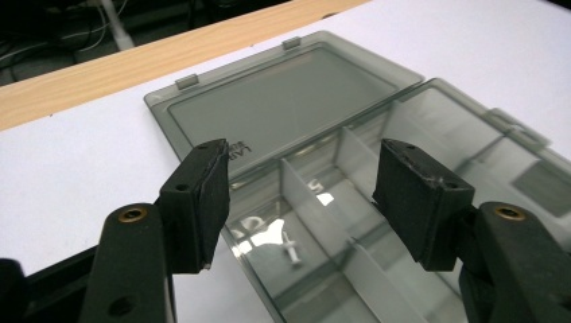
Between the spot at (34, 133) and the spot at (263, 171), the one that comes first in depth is the spot at (263, 171).
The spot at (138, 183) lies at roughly 0.211 m from the camera.
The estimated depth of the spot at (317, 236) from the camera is 0.183 m.
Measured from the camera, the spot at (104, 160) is 0.222 m away.
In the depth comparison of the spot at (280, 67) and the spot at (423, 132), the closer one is the spot at (423, 132).
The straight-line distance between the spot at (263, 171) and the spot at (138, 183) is 0.100 m.
